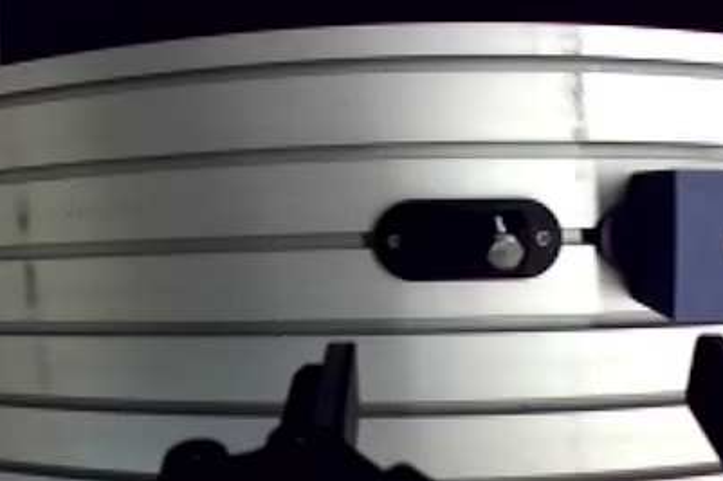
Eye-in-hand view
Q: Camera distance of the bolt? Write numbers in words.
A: Thirteen inches
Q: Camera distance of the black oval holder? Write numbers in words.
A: Fifteen inches
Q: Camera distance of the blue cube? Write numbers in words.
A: Twelve inches
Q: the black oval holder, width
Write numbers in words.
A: Two inches
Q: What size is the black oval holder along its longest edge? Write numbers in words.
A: Four inches
